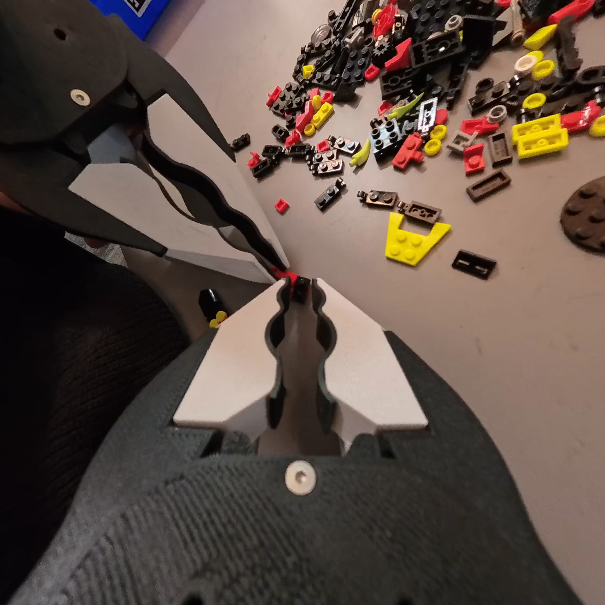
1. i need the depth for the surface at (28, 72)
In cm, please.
~9.1 cm.
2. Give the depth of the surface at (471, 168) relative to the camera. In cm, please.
~12.7 cm.
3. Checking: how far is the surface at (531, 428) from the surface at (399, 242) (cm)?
~9.8 cm.
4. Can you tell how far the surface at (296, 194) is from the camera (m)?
~0.179 m.
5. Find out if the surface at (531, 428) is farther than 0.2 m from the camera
Nope.
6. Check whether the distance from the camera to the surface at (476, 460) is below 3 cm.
Nope.
